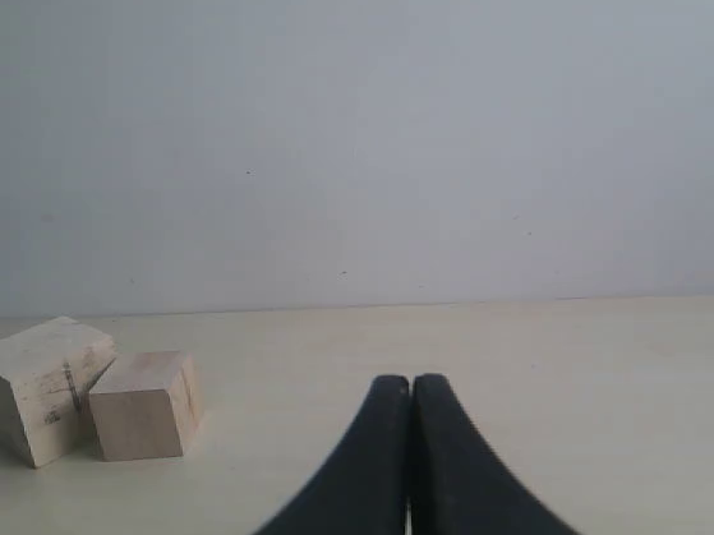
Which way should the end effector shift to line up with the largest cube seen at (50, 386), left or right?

Confirmed: left.

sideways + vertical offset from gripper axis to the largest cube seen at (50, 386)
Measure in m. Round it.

It's 0.26m to the left and 0.19m down.

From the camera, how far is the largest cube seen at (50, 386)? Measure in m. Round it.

0.47m, roughly.

